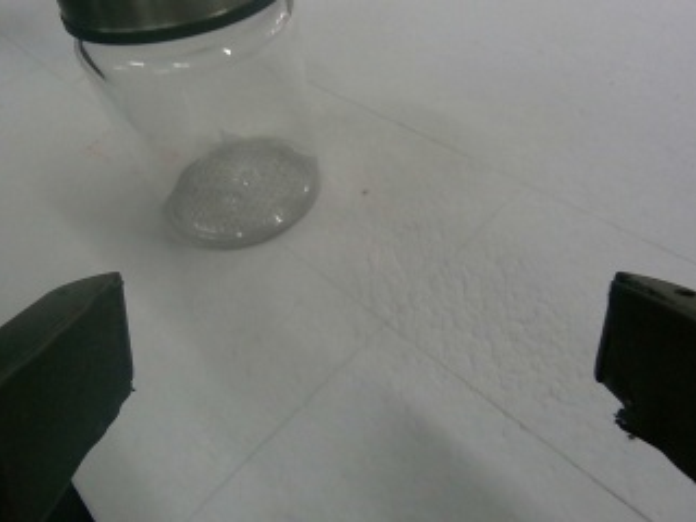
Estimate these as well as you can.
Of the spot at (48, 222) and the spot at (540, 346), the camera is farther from the spot at (48, 222).
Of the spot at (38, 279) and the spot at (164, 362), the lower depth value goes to the spot at (164, 362).
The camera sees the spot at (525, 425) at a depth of 0.147 meters.
